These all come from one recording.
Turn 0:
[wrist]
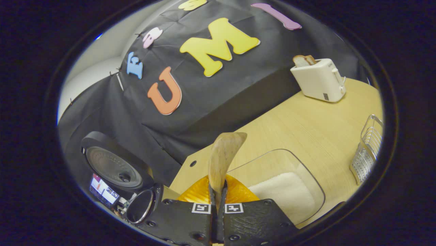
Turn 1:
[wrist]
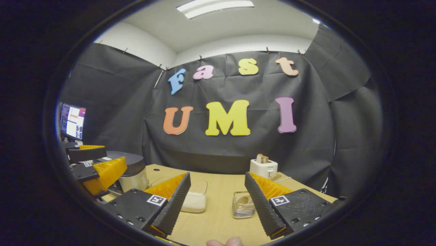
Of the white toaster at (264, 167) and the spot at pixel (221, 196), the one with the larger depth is the white toaster at (264, 167).
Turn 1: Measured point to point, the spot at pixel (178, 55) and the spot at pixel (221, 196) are 275.8 centimetres apart.
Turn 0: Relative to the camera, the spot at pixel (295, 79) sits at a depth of 41.3 centimetres.
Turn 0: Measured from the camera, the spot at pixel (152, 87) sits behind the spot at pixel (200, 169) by 12.6 centimetres.
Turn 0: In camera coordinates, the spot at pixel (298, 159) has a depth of 23.3 centimetres.
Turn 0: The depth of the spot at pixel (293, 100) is 47.3 centimetres.
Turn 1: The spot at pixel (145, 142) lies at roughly 106.2 centimetres from the camera.
